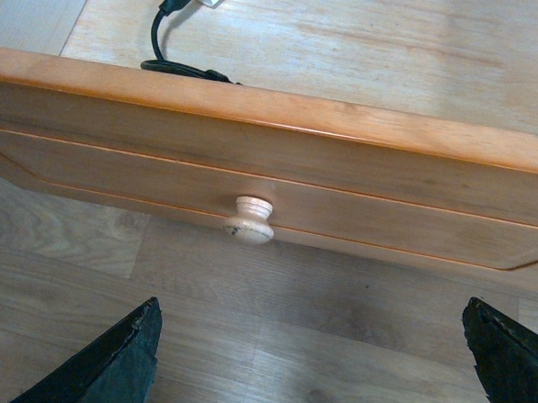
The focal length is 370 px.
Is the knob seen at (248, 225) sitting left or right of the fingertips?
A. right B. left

B.

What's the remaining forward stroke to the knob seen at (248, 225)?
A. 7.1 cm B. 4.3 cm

A.

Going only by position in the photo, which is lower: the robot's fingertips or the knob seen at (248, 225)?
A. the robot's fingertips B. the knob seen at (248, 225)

A.

